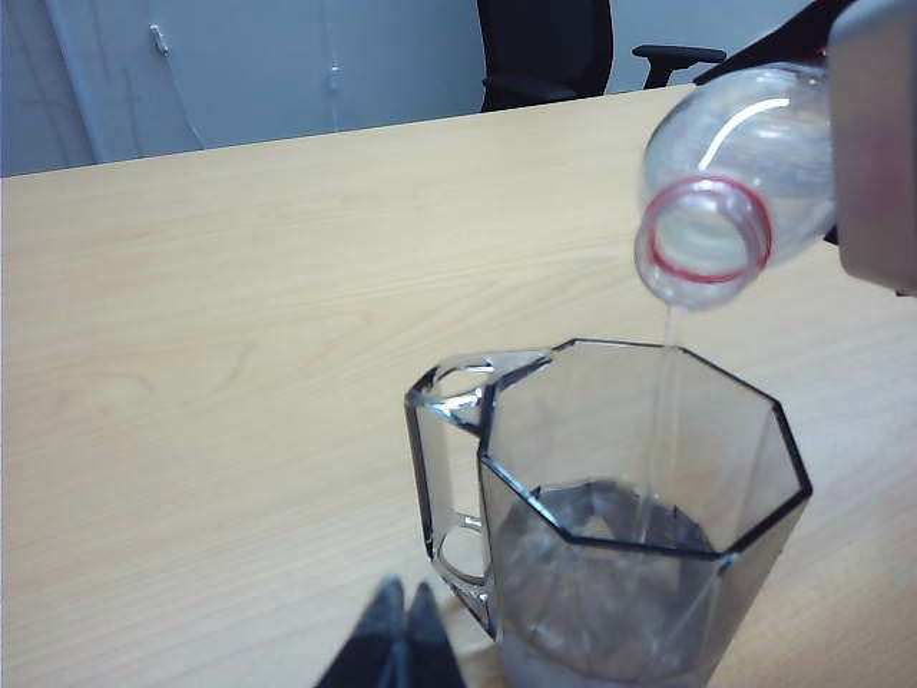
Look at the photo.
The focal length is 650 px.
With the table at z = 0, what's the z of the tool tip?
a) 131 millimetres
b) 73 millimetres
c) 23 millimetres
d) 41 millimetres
a

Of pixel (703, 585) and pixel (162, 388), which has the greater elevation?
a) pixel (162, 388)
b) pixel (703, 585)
b

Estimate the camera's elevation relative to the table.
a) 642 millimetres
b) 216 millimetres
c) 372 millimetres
b

